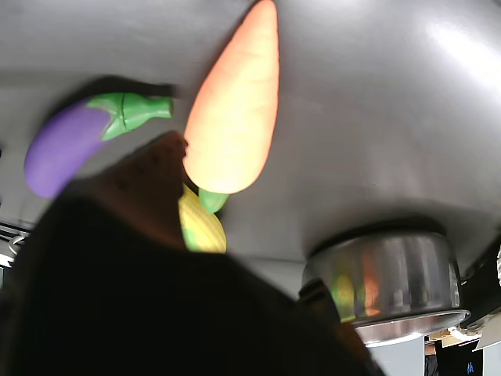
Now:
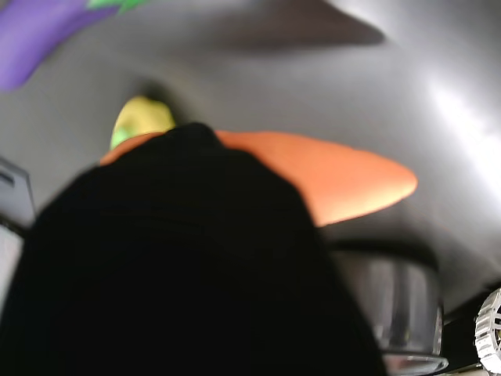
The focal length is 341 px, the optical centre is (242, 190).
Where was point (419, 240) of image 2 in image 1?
[419, 214]
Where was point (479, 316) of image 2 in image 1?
[498, 259]
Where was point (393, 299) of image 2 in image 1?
[406, 269]
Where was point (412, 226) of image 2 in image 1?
[407, 207]
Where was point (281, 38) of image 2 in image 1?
hidden
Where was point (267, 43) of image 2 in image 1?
hidden
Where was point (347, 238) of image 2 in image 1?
[359, 229]
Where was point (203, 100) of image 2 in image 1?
hidden
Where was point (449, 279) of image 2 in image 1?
[464, 233]
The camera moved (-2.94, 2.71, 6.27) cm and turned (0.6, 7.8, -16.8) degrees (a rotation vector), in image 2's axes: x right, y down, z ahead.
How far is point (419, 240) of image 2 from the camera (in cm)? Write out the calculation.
Match in image 1: (419, 214)
Lens distortion: too large to triangulate
Depth by eye ~ 24.2 cm
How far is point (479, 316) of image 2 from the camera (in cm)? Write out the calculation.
Match in image 1: (498, 259)
Lens distortion: too large to triangulate
Depth by eye ~ 27.6 cm
